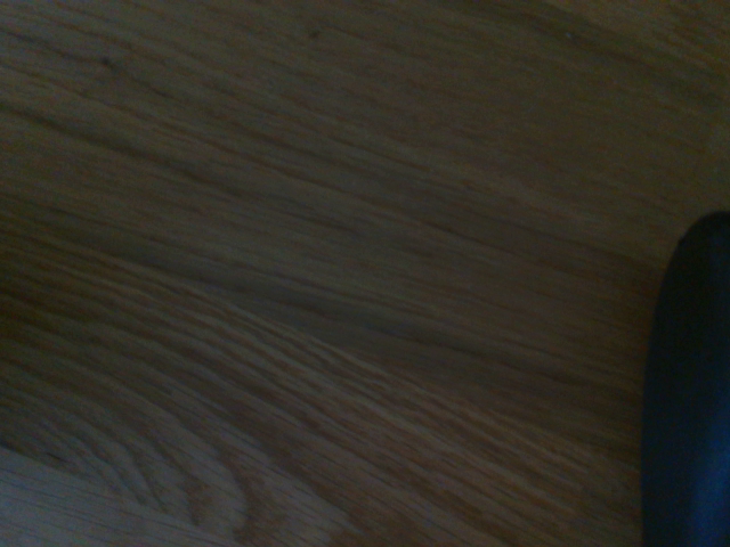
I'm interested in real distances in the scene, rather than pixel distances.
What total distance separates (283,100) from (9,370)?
0.093 m

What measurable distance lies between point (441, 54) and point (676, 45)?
6.2cm

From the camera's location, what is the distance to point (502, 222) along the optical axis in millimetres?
175

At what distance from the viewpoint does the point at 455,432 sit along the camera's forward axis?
16.8cm

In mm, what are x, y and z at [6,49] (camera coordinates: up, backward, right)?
(55, -177, -91)

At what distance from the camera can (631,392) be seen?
0.171 meters

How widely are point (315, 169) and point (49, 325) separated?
0.243 ft

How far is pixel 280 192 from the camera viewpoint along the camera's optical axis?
0.571 ft

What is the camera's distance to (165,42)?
0.179 m

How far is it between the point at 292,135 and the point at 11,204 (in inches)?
2.77

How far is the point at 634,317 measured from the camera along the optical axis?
0.173 m

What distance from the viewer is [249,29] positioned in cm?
18.0

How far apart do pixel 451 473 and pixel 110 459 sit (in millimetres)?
80

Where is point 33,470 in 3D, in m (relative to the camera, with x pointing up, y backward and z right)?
(-0.047, -0.161, -0.077)

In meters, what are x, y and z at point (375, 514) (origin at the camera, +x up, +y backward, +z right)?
(-0.058, -0.164, 0.002)

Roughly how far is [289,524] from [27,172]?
0.106 meters

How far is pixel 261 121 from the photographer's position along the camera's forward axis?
0.177 metres

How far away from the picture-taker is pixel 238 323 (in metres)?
0.169
